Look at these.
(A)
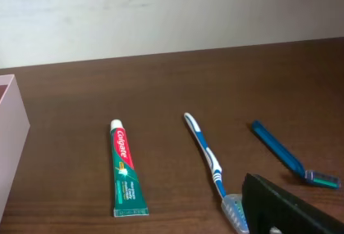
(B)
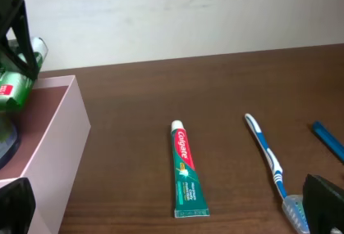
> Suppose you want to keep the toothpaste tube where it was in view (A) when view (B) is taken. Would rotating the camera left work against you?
yes
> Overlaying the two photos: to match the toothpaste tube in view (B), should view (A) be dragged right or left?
right
